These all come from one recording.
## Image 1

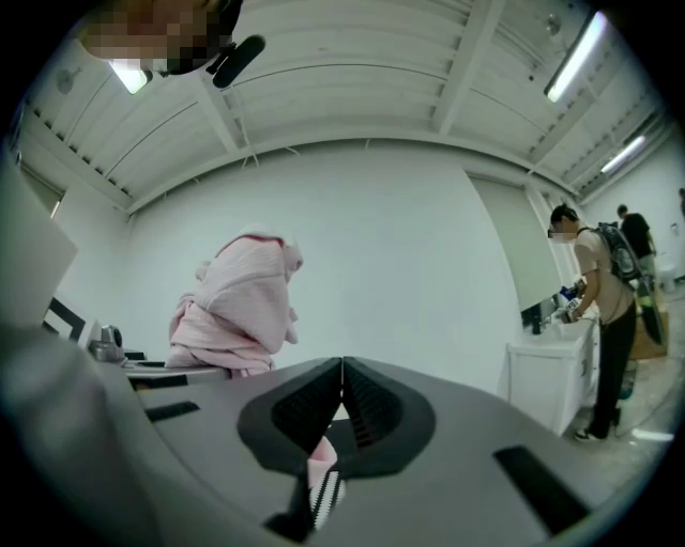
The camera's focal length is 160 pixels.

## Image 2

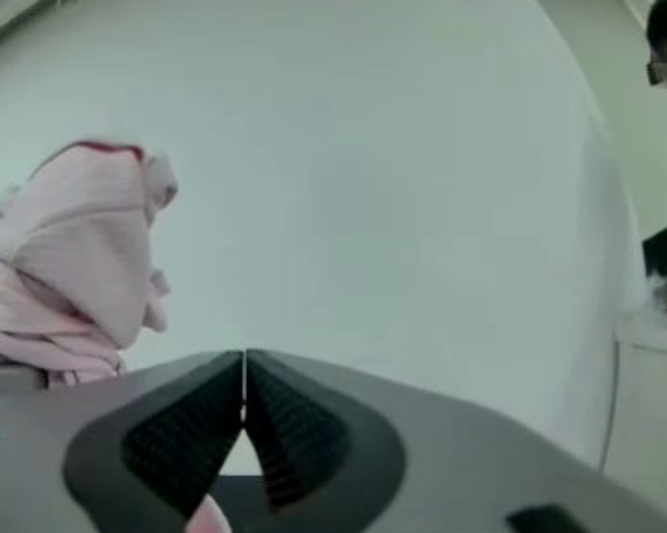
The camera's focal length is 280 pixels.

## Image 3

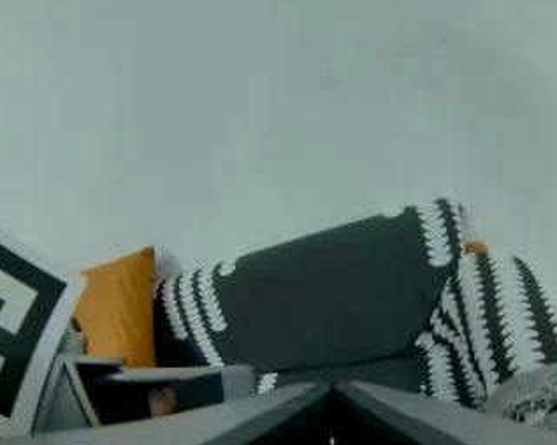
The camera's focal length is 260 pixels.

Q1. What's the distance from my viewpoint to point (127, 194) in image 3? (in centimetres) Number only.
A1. 67.2

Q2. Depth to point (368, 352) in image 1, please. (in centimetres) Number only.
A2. 79.7

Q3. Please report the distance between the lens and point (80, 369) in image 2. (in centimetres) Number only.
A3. 11.1

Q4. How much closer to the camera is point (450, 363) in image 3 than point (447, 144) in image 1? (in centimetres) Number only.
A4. 83.8

